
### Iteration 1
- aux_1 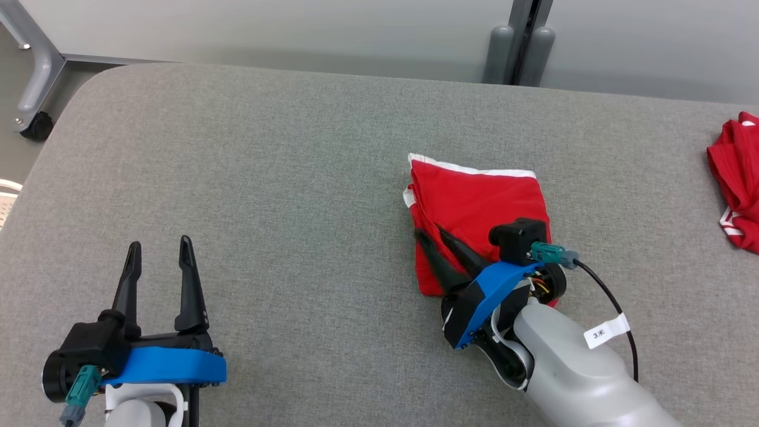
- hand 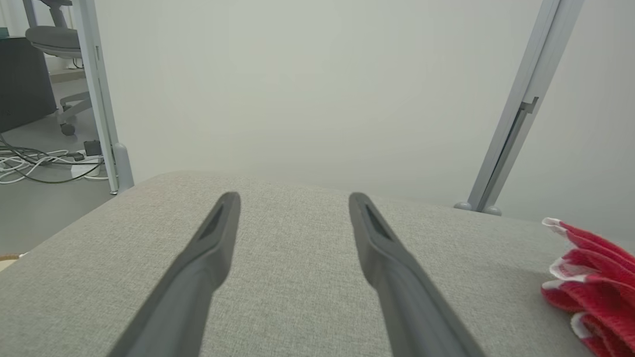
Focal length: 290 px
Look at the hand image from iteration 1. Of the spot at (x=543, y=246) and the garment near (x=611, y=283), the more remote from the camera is the spot at (x=543, y=246).

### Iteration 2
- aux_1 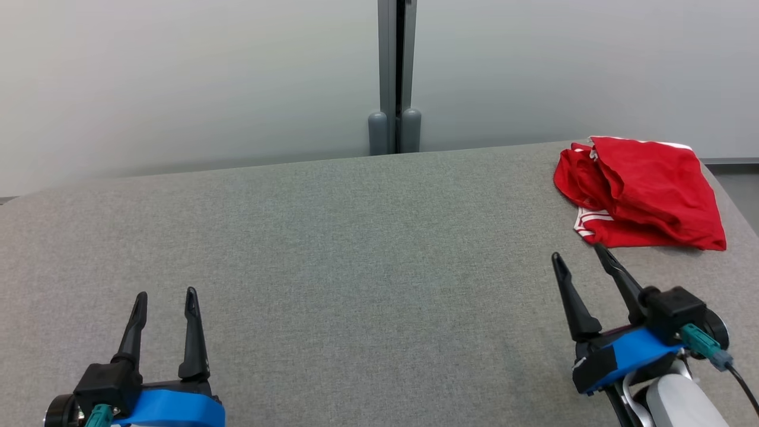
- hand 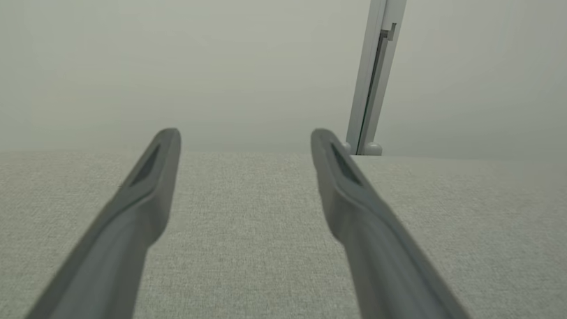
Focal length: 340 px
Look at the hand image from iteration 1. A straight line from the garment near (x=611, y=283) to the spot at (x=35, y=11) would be 258 cm long.
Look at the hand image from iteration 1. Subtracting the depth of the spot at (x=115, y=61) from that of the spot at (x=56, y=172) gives 41 cm.
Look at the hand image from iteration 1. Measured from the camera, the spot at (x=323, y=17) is 60 cm away.
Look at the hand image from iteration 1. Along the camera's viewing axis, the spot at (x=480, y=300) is 26 cm out.
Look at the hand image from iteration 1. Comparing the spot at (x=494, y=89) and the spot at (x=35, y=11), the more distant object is the spot at (x=35, y=11).
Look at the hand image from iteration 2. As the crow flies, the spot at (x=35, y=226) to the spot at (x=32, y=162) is 15 cm.
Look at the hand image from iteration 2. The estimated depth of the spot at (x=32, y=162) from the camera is 41 cm.
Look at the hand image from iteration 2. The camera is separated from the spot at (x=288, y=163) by 44 cm.
